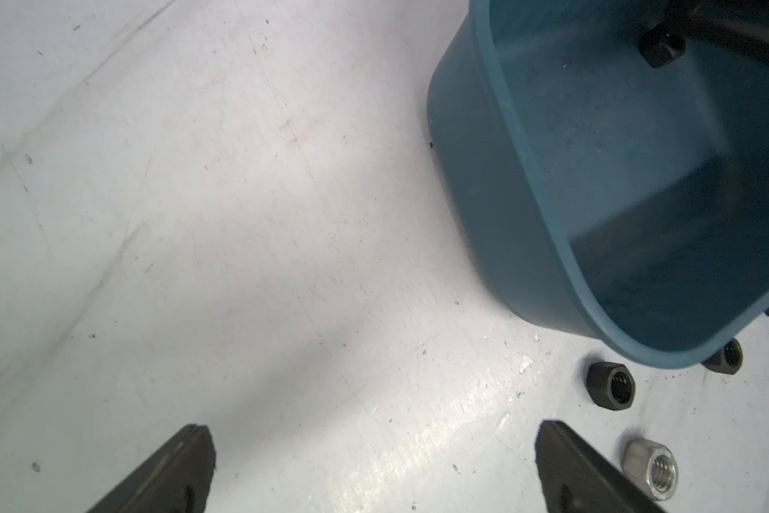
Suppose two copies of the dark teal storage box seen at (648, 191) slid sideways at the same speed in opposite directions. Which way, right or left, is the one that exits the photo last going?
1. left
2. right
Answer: 1. left
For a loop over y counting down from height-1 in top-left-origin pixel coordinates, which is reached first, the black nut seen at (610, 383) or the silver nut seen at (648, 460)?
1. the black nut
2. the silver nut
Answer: 2. the silver nut
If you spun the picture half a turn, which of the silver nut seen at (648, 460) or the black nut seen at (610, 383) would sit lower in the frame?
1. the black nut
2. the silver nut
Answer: 1. the black nut
